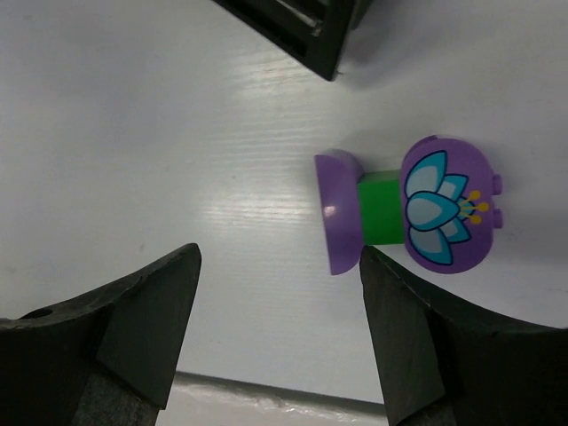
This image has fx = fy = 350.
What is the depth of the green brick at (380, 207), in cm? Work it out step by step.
True span: about 1.9 cm
Opposite edges: (360, 210), (401, 206)
Apparent span = sqrt((401 - 360)^2 + (210 - 206)^2) = 41 px
Distance from the camera = focal length * true span / apparent span = 350 * 1.9 / 41 = 16.2 cm
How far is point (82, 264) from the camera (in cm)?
29.1
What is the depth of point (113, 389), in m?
0.081
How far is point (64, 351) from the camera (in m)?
0.064
